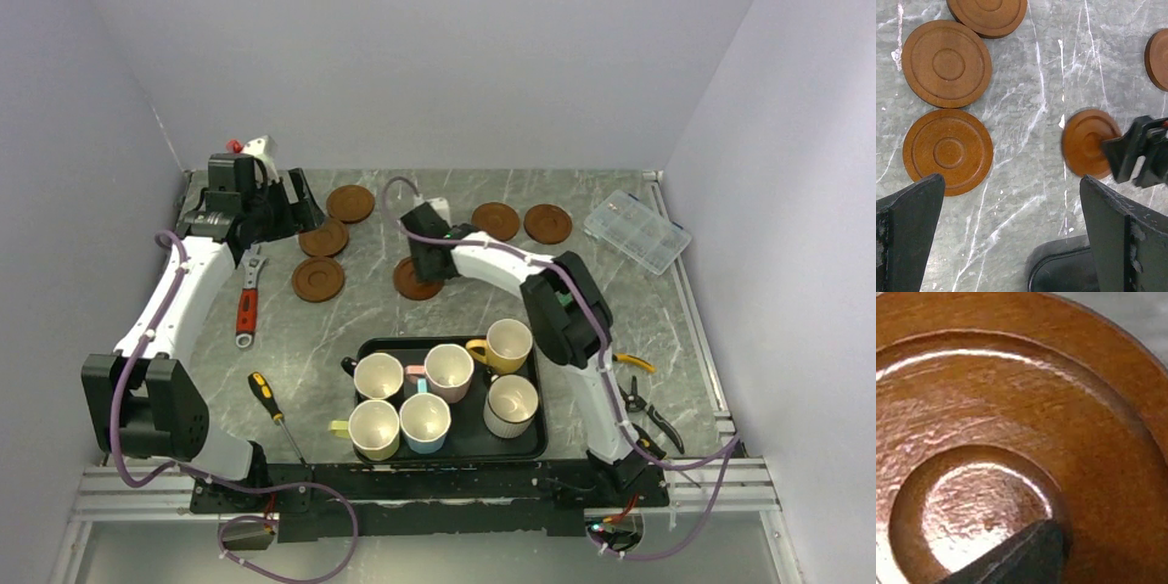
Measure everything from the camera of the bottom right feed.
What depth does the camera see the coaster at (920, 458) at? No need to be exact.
6 inches
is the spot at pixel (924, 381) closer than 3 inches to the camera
no
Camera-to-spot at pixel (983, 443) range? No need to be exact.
6 inches
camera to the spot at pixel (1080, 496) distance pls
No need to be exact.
6 inches
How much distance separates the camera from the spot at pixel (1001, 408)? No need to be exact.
6 inches
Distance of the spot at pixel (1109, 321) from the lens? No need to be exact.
6 inches
